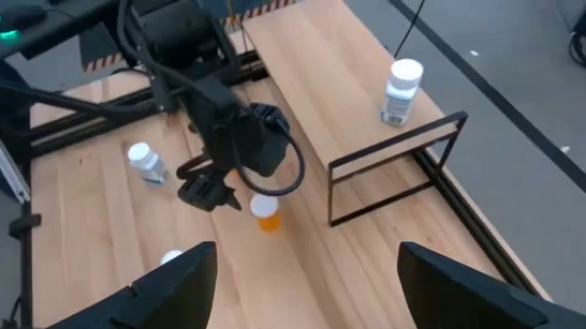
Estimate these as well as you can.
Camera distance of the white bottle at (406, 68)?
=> 0.446 m.
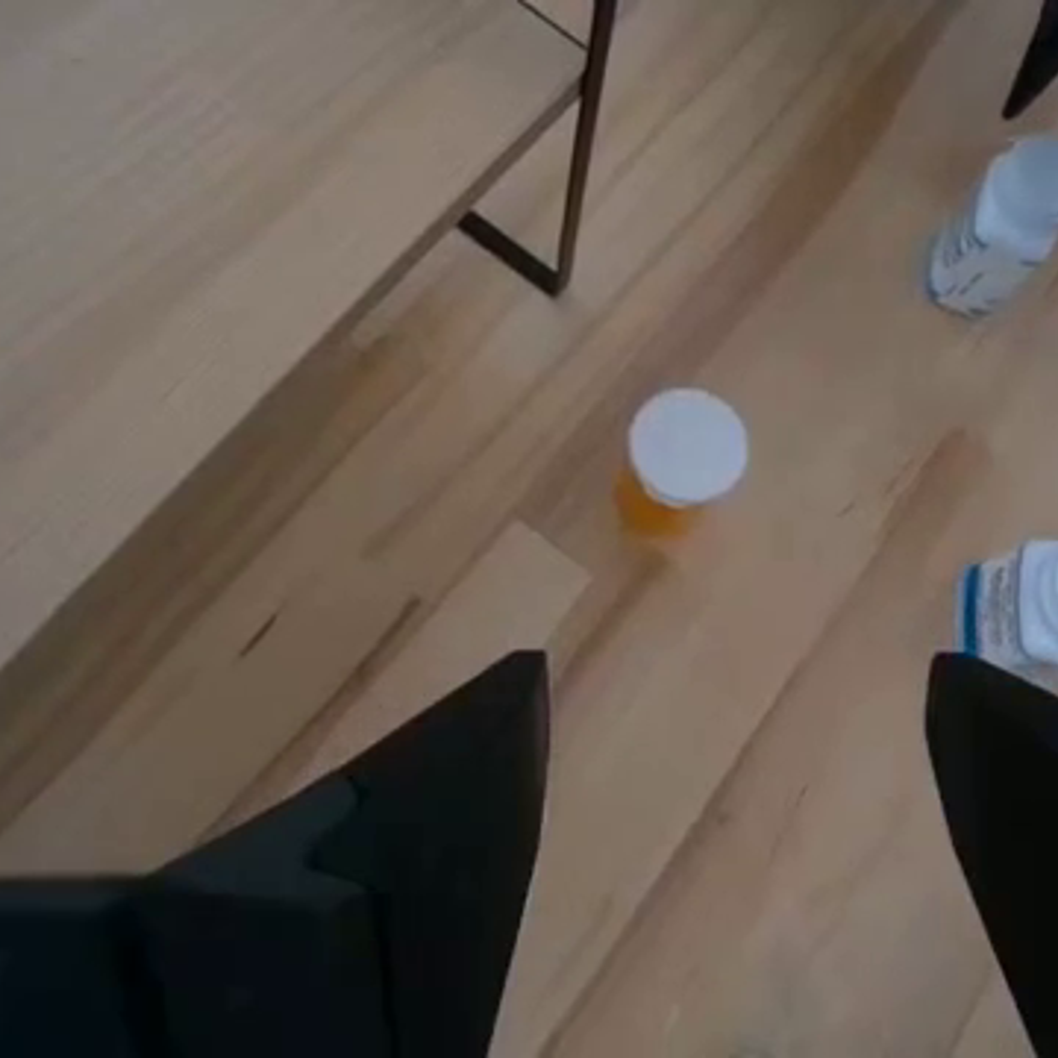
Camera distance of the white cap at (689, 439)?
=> 0.355 m.
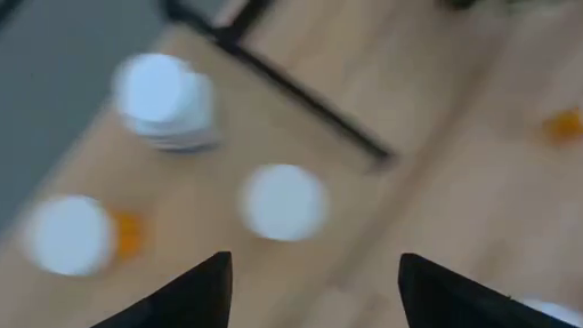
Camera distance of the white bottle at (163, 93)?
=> 0.197 m.
